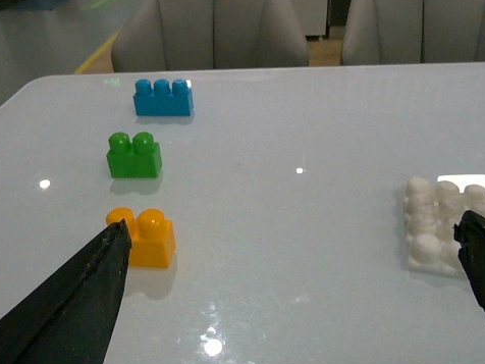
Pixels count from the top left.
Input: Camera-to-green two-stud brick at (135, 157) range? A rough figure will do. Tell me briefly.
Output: 53 cm from the camera.
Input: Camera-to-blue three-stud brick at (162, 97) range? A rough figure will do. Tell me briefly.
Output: 69 cm from the camera.
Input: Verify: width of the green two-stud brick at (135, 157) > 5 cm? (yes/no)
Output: Yes
